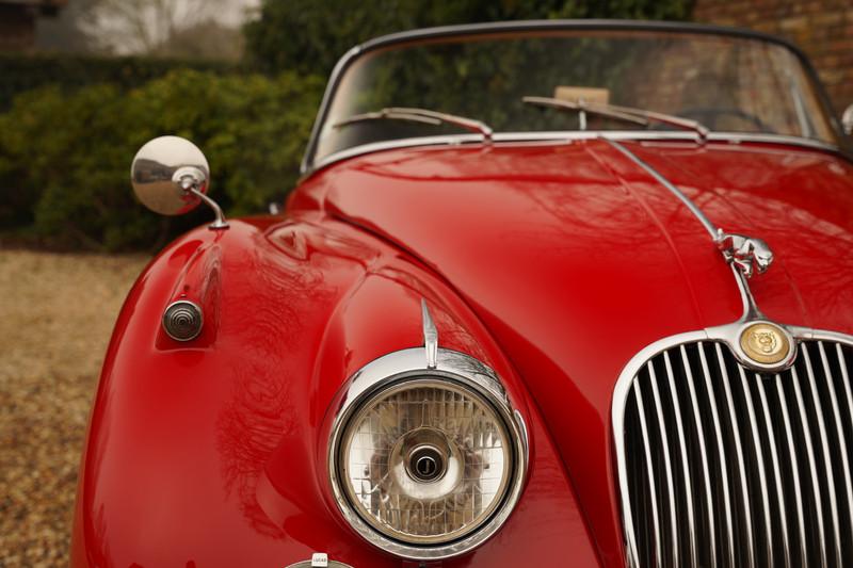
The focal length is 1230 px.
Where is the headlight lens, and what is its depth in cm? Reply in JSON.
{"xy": [427, 460], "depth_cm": 136.4}
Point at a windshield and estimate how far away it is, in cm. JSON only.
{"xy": [573, 77], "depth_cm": 239.0}
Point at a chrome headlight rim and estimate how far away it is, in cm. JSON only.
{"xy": [447, 373], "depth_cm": 135.8}
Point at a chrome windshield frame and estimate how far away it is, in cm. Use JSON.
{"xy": [556, 23], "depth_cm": 239.4}
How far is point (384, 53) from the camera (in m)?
2.52
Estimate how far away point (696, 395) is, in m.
1.46
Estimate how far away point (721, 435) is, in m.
1.44
